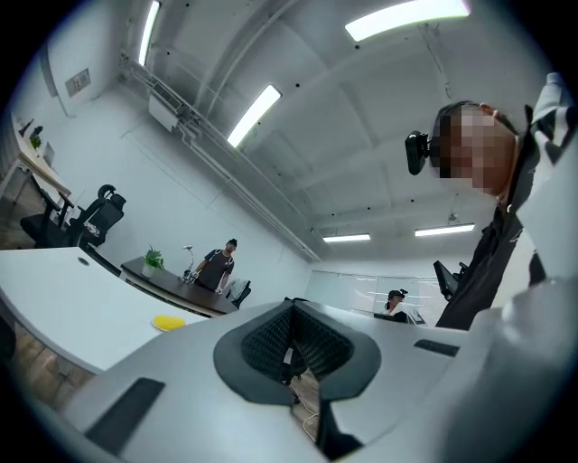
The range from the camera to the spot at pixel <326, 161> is 2.8 m.
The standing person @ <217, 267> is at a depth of 2.2 m.
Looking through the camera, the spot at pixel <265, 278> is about 3.8 m away.
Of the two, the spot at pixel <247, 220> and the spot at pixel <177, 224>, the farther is the spot at pixel <247, 220>.
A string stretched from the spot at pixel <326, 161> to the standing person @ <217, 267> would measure 3.1 m.
